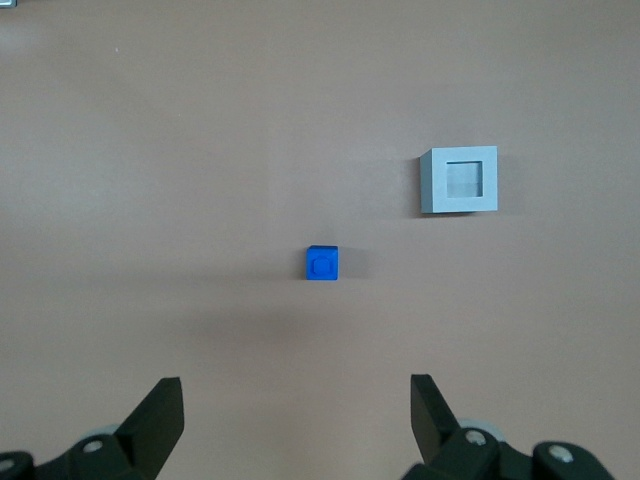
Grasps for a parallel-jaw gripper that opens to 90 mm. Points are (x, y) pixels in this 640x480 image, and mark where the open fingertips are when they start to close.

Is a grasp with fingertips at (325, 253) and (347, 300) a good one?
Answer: No

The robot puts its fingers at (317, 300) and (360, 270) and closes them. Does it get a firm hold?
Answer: No

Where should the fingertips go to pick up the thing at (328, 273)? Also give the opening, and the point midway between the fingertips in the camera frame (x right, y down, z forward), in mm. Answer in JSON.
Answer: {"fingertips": [[300, 262], [344, 261]], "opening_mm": 66, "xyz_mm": [-3, 33, 590]}

